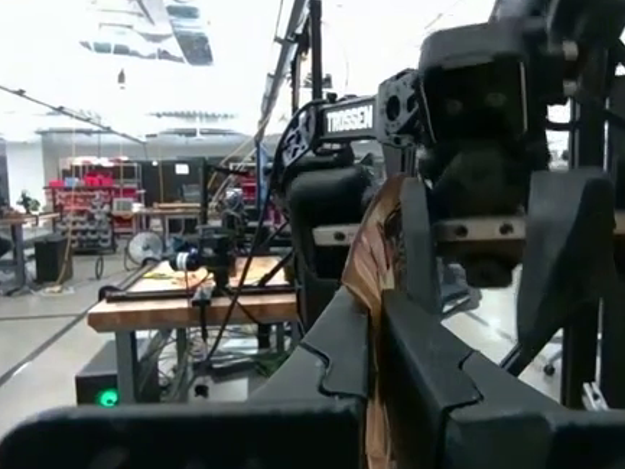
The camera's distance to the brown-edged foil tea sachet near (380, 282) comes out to 0.11 m.
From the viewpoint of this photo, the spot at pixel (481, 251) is 0.21 m away.
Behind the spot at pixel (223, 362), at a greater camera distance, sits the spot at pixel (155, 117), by 3.10 m.
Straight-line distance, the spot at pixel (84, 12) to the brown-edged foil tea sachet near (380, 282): 5.69 m.
